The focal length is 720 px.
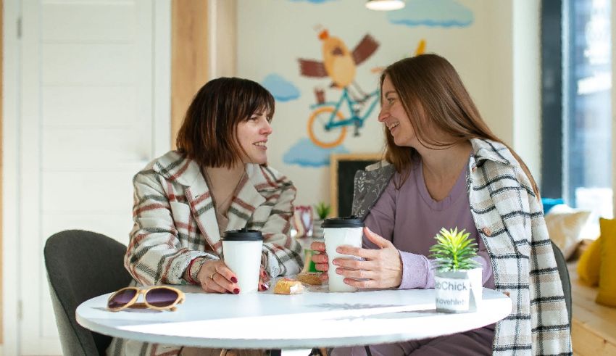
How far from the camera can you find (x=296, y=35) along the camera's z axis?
5469 mm

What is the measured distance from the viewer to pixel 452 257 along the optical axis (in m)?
1.34

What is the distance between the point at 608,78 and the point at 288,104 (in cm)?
234

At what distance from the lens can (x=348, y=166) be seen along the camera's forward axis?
5387mm

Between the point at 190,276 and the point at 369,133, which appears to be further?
the point at 369,133

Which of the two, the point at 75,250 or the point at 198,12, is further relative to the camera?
the point at 198,12

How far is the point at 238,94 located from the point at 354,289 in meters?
0.75

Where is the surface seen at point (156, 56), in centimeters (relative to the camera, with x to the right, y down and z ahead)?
(-85, -68, 402)

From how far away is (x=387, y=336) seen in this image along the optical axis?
108 cm

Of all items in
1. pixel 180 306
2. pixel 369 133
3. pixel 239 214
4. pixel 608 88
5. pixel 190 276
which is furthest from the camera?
pixel 369 133

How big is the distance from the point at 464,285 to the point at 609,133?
10.1 feet

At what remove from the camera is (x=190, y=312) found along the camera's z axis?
51.1 inches

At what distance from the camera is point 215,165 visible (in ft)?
6.72

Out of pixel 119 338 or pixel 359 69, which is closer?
pixel 119 338

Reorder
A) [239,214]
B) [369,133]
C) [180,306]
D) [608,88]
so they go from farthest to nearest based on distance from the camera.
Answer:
[369,133] > [608,88] > [239,214] > [180,306]

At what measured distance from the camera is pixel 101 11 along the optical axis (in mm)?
4055

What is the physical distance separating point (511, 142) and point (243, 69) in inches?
80.8

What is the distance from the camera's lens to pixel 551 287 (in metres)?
1.79

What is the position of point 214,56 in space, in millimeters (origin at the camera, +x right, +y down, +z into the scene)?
(-554, -724, 4277)

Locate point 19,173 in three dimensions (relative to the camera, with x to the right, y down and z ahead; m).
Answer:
(-1.61, -0.02, 4.02)

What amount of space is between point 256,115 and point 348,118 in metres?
3.43

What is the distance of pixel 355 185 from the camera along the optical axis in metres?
2.13

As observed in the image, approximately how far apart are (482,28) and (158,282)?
14.2ft
